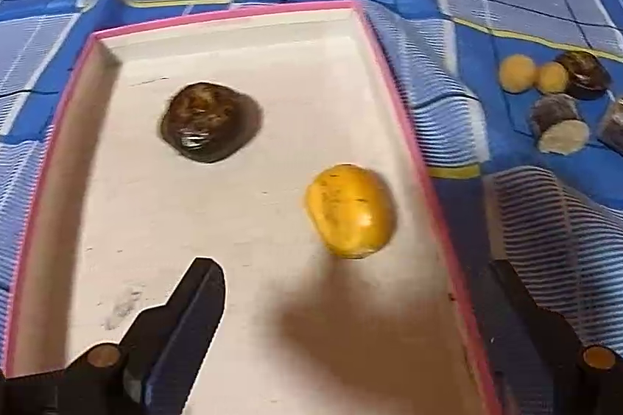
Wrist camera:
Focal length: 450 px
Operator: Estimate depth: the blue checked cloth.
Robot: 19.1 cm
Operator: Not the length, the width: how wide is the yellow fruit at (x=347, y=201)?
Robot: 3.7 cm
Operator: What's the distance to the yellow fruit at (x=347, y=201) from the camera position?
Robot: 19.7 cm
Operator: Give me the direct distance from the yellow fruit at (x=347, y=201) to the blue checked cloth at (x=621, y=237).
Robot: 13.6 cm
